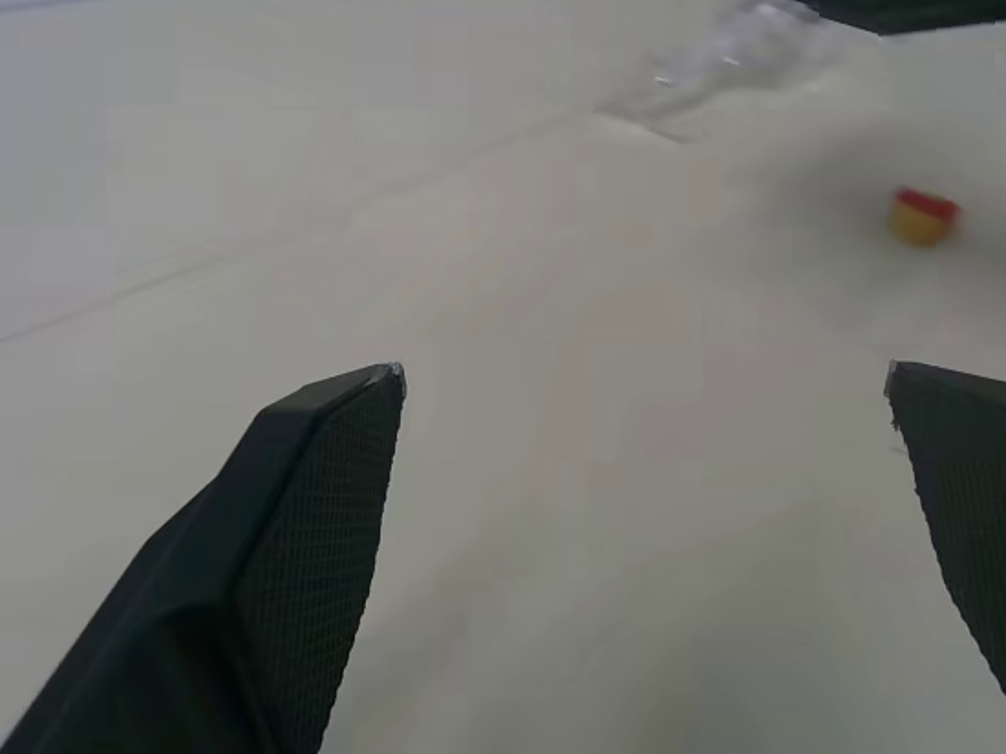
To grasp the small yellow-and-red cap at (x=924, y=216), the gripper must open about 1.1 inches.
